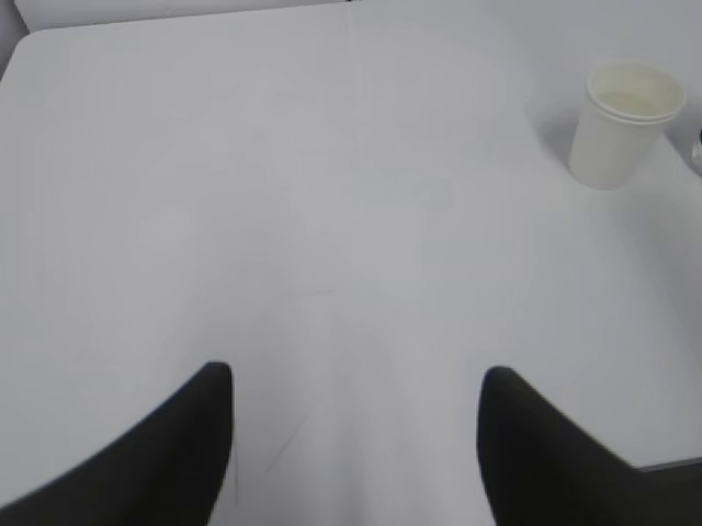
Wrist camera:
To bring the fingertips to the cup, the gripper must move 0.22 meters to the right, 0.02 meters up and 0.35 meters forward.
